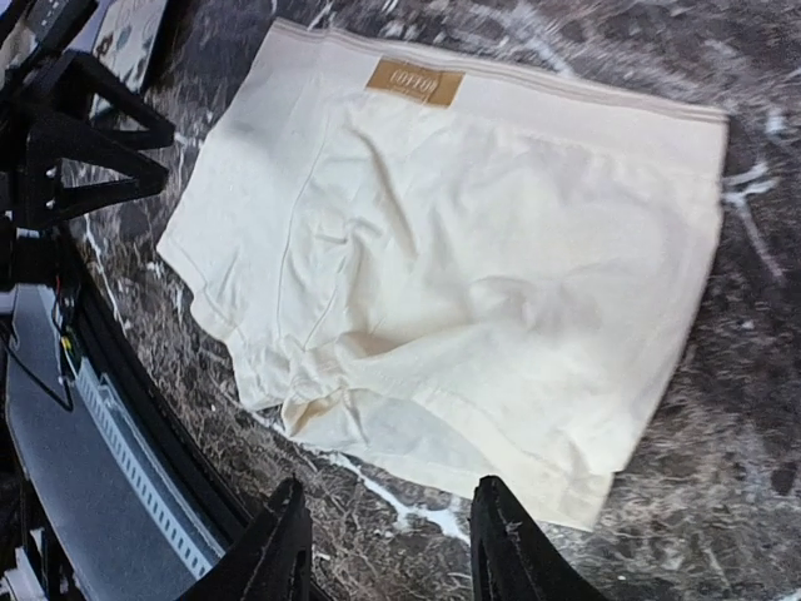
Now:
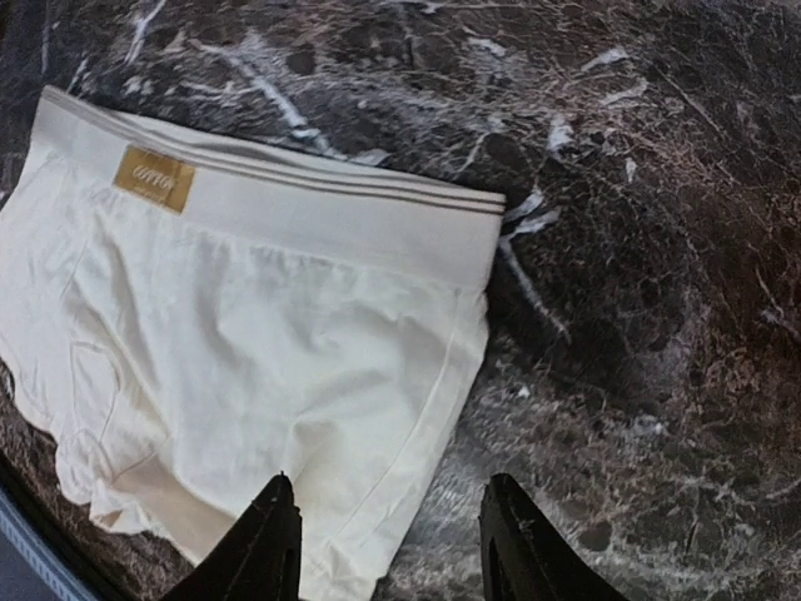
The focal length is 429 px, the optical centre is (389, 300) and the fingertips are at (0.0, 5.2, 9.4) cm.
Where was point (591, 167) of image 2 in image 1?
[797, 150]
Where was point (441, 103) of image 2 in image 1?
[689, 85]
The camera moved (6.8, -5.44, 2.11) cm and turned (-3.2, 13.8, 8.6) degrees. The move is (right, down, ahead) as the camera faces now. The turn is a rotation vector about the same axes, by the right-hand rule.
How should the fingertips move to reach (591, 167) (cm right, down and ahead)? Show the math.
Same point in image 1: (797, 150)
Lens distortion: too large to triangulate
Depth ≈ 14.5 cm
Right of the camera ≈ 7.7 cm
Down from the camera ≈ -5.0 cm
From the fingertips = (right, down, depth) − fingertips = (7.7, -5.0, 14.5) − (0.0, 5.2, 9.4) = (7.7, -10.2, 5.1) cm
Between the fingers? no
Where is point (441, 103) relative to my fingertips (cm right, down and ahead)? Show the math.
Same point in image 1: (689, 85)
Lens distortion: too large to triangulate
Depth ≈ 15.6 cm
Right of the camera ≈ 2.0 cm
Down from the camera ≈ -7.7 cm
From the fingertips = (right, down, depth) − fingertips = (2.0, -7.7, 15.6) − (0.0, 5.2, 9.4) = (2.0, -12.9, 6.2) cm
Between the fingers? no
